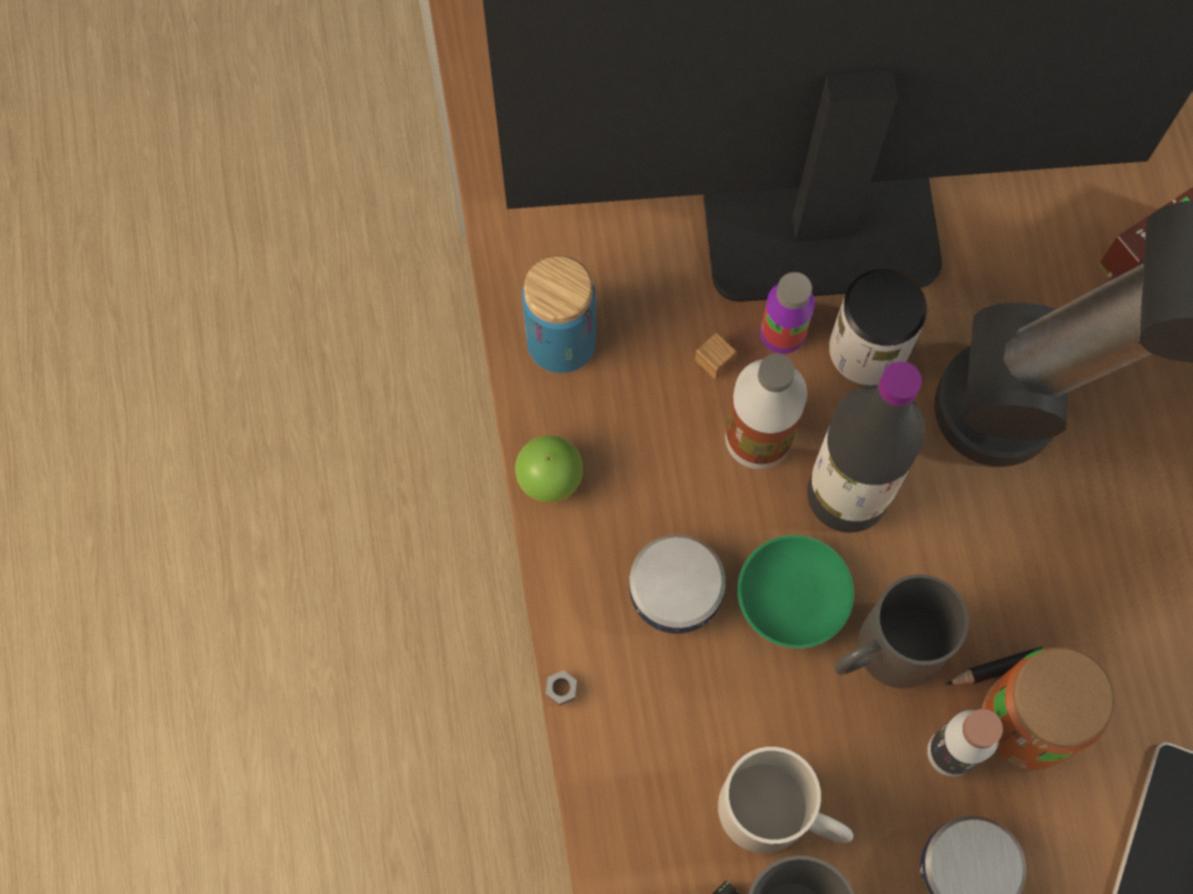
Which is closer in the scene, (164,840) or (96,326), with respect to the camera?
(164,840)

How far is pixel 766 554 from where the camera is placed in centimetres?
158.5

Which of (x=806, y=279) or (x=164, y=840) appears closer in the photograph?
(x=806, y=279)

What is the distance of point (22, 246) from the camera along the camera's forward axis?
2.441 metres

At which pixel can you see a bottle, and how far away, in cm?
(964,742), 143.0 cm

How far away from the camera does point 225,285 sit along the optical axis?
242.2 centimetres

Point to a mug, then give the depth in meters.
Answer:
[773, 802], 1.526 meters

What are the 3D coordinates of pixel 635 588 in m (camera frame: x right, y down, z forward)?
(0.035, 0.125, 1.553)

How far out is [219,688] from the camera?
2249 mm

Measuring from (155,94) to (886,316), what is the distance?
136.4 cm

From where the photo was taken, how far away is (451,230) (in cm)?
244.7

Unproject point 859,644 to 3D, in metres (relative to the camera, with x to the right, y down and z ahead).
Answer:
(0.234, 0.175, 1.563)

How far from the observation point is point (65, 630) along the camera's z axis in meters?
2.273

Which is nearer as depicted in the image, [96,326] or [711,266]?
[711,266]

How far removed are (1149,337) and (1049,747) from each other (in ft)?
1.153

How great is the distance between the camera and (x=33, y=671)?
2256 mm

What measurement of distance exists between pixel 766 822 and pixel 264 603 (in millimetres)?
964

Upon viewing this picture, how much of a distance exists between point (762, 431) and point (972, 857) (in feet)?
1.317

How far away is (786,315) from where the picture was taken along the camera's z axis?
158.0 centimetres
